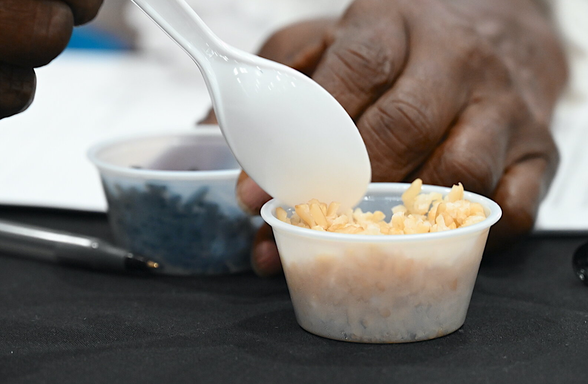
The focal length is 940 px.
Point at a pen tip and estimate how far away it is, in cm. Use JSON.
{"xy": [141, 263], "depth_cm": 31.1}
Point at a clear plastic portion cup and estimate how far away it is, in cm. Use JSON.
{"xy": [381, 274], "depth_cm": 25.0}
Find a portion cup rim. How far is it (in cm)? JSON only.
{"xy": [388, 239], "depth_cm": 24.6}
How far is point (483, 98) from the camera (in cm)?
33.1
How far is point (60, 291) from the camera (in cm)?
30.2
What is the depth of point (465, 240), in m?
0.255
